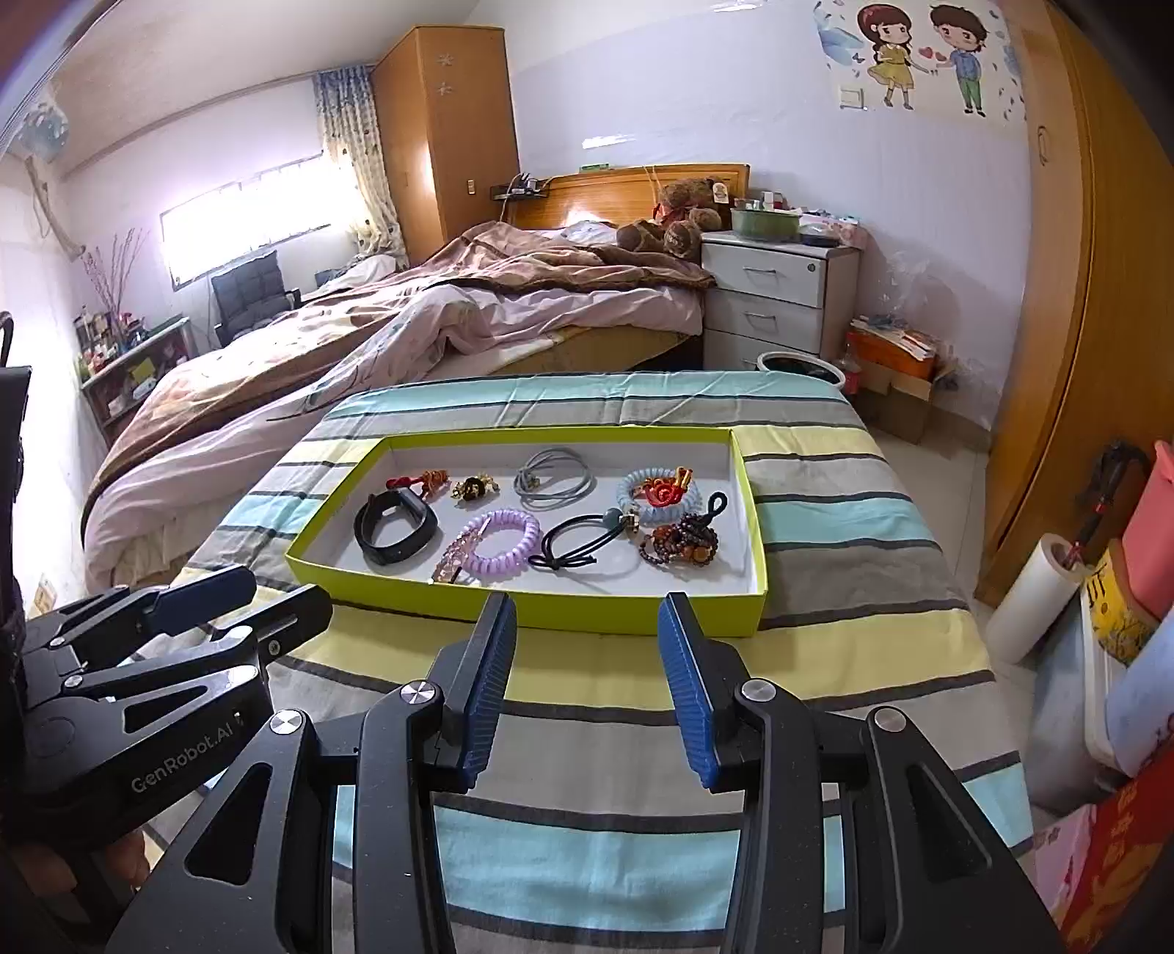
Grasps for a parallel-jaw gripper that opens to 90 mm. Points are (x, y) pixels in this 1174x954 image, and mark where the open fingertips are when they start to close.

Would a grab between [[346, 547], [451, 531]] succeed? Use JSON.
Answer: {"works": true}

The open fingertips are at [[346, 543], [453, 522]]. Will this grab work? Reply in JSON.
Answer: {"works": true}

